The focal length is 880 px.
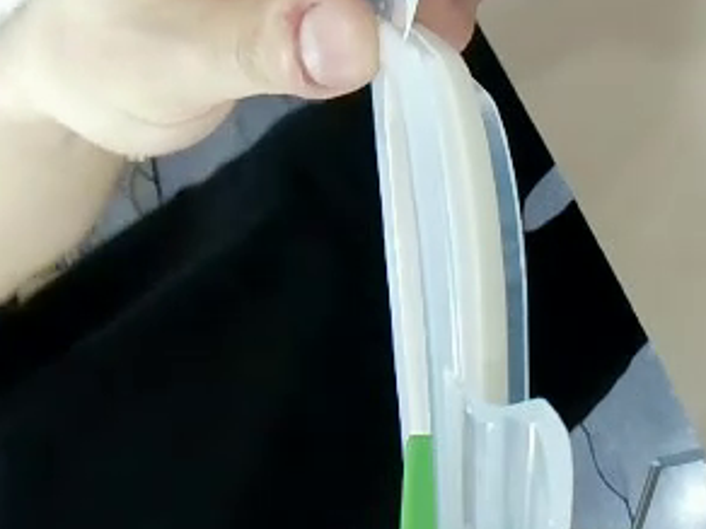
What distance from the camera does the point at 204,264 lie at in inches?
21.90

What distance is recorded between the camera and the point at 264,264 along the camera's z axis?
57.0 centimetres

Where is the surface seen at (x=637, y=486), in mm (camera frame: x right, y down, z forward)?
(614, 492, 1809)

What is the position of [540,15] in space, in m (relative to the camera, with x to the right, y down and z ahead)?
(0.106, -0.144, 0.483)

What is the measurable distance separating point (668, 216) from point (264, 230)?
10.20 inches

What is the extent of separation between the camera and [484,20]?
0.516m

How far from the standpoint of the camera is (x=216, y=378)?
0.529 m

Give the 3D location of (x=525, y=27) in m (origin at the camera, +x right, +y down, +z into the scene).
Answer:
(0.100, -0.139, 0.494)

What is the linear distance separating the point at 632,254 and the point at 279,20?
0.381m

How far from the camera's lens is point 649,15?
428 millimetres

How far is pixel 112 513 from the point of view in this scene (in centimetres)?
48.1

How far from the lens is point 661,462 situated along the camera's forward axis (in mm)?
1741

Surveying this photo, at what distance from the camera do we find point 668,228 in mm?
473

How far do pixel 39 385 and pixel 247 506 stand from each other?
142 millimetres

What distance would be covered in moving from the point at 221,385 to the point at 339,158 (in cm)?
18.9

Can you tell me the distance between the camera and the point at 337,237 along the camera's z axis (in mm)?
599
